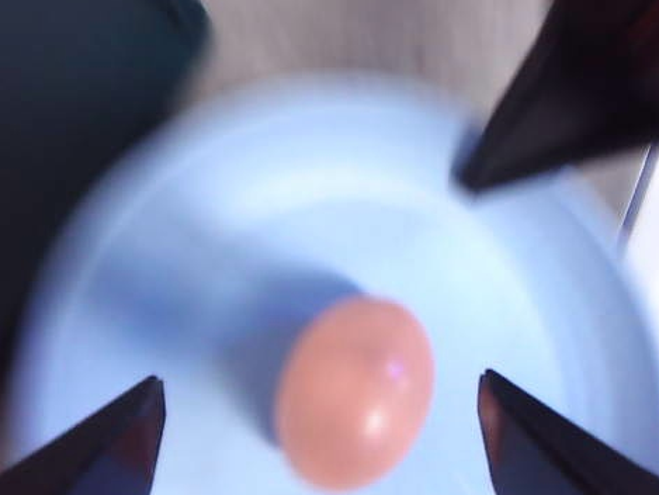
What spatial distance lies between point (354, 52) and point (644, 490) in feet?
0.924

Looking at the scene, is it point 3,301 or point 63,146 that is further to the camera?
point 63,146

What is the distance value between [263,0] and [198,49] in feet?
0.152

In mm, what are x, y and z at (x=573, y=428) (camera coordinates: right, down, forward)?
(39, 28, 102)

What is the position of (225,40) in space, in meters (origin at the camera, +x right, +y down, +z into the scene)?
(-0.052, -0.103, 0.317)

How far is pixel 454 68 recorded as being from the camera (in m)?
0.339

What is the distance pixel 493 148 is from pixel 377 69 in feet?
0.535

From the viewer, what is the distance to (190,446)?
10.27 inches

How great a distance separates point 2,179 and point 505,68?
255 millimetres

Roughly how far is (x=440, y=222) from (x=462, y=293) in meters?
0.035

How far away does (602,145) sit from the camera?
17.0cm

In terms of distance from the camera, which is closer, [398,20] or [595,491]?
[595,491]

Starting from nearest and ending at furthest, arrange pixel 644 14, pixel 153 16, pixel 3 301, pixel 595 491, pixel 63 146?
1. pixel 595 491
2. pixel 644 14
3. pixel 3 301
4. pixel 63 146
5. pixel 153 16

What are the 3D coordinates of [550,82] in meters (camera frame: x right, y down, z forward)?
(0.057, -0.043, 0.166)

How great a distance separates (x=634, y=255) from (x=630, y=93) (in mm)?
188

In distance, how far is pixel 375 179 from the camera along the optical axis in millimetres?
300

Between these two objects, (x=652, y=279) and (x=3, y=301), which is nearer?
(x=3, y=301)

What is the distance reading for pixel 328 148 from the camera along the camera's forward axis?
0.291 metres

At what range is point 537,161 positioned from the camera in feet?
0.583

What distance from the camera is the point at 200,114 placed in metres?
0.304

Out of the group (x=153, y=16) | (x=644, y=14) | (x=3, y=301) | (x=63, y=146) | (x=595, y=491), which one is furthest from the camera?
(x=153, y=16)

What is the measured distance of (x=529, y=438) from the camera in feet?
0.329

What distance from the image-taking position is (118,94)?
0.966ft
